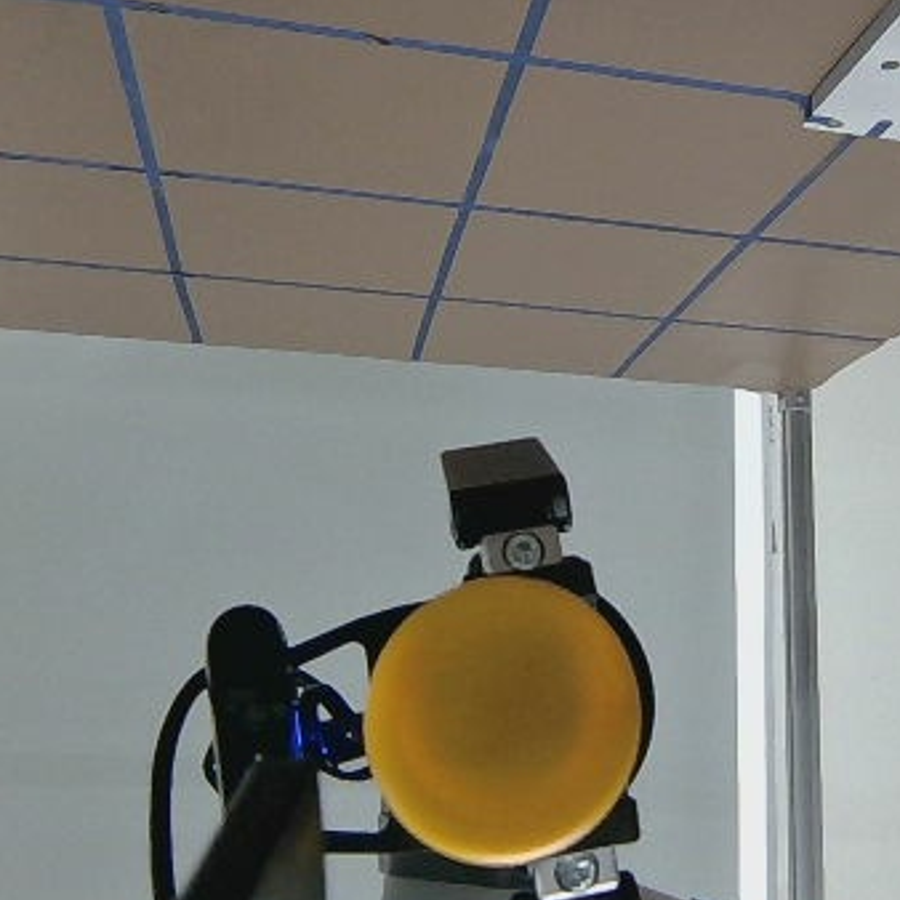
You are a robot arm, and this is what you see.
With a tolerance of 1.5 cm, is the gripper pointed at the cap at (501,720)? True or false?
False
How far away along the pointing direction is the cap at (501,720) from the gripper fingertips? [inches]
~0.9 in
